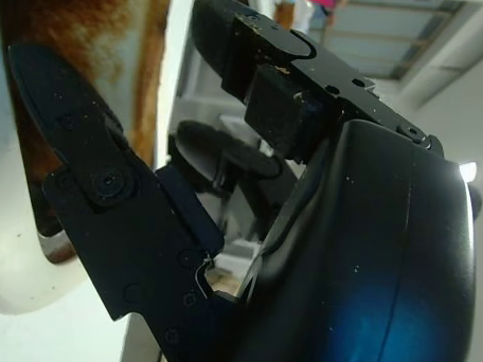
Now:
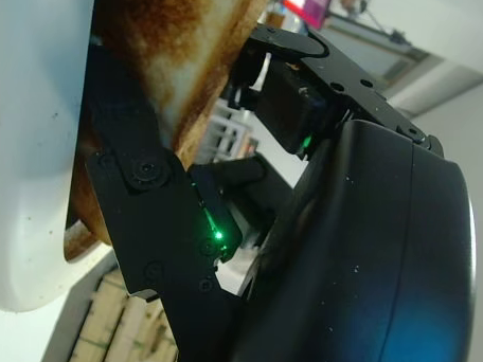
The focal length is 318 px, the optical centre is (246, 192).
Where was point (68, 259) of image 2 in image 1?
[55, 262]
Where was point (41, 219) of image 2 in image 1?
[3, 223]
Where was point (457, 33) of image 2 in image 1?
out of view
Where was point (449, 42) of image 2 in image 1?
out of view
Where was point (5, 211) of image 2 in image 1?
out of view
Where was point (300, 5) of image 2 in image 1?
out of view
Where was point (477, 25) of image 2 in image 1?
out of view
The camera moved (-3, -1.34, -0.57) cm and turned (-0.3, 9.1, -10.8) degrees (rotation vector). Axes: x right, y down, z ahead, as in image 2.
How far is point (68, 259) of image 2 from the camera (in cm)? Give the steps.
Same point in image 1: (55, 262)
Lens distortion: small
Corrected for the turn = (55, 262) rotated by (0.3, -9.1, 10.8) degrees = (-33, 222)
Disparity in x = -33 - 68 = -101 px
Pixels from centre = -33 - 246 = -279 px
Depth = (focal length * move right - pixels from centre * move ahead) / disparity = (318 * (-3) - (-279) * (-0.57)) / (-101) = (-954 - 159.03) / (-101) = -1113.03 / (-101) = 11.0 cm
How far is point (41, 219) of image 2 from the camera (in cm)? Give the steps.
Same point in image 1: (3, 223)
Lens distortion: small
Corrected for the turn = (3, 223) rotated by (0.3, -9.1, 10.8) degrees = (-90, 168)
Disparity in x = -90 - 41 = -131 px
Pixels from centre = -90 - 246 = -336 px
Depth = (focal length * move right - pixels from centre * move ahead) / disparity = (318 * (-3) - (-336) * (-0.57)) / (-131) = (-954 - 191.52) / (-131) = -1145.52 / (-131) = 8.7 cm
